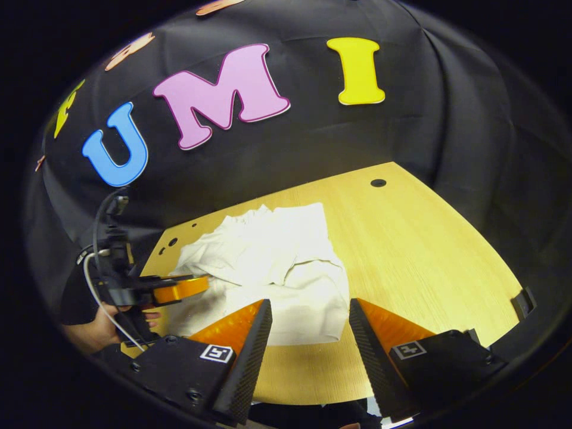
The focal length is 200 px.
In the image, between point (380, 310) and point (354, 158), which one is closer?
point (380, 310)

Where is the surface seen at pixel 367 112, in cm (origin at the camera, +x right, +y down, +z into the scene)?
(26.3, -38.7, 50.8)

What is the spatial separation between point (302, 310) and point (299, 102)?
589 millimetres

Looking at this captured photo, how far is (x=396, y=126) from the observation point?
54.7 cm

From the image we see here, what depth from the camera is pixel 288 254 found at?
1.306ft

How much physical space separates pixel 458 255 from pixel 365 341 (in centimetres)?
35.2

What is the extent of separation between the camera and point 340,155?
2.073 ft

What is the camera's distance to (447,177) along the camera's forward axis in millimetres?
518

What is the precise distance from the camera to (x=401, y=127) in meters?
0.547

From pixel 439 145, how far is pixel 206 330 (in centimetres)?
82.9

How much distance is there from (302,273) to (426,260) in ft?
0.850

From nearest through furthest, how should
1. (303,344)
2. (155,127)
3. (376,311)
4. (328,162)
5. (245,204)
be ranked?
1. (376,311)
2. (303,344)
3. (155,127)
4. (328,162)
5. (245,204)

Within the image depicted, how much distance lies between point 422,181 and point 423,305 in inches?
24.62

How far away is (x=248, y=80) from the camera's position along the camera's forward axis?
0.395m

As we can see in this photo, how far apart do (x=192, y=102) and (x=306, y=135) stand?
1.240 ft

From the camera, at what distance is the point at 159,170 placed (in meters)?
0.547

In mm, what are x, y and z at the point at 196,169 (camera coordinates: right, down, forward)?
(-307, -174, 584)

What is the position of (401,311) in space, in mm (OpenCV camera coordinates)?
(187, 182, 234)

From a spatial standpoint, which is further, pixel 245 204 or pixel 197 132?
pixel 245 204

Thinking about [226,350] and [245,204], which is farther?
[245,204]

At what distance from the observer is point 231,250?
18.53 inches

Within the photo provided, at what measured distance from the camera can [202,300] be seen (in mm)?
372

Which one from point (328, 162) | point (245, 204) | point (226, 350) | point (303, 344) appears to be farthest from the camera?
point (245, 204)
